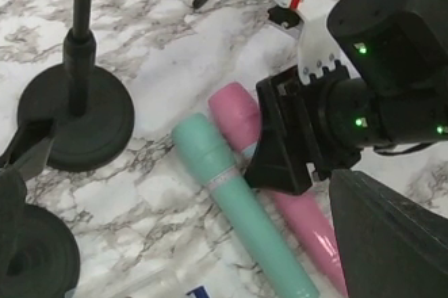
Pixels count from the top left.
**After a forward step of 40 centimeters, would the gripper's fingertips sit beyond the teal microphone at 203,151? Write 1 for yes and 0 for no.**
1

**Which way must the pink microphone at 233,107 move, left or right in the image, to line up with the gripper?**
left

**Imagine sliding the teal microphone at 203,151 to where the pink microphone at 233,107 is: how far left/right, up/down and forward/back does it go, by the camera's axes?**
3 centimeters right, 4 centimeters up and 2 centimeters forward

